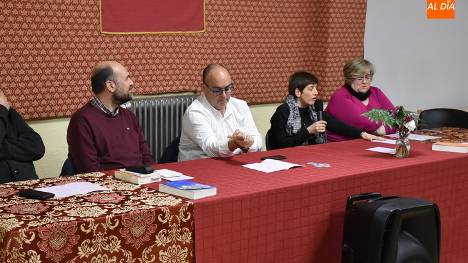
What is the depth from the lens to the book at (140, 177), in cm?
322.8
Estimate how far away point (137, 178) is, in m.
3.209
